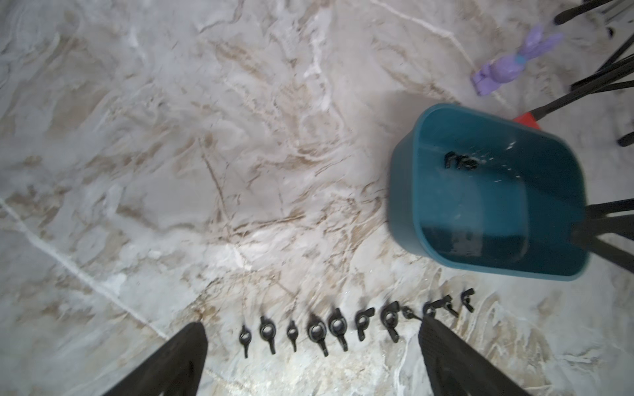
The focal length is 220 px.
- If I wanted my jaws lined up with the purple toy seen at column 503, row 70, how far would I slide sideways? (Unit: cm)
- Right by 25.5 cm.
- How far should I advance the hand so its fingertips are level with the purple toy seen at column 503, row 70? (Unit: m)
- About 0.282 m.
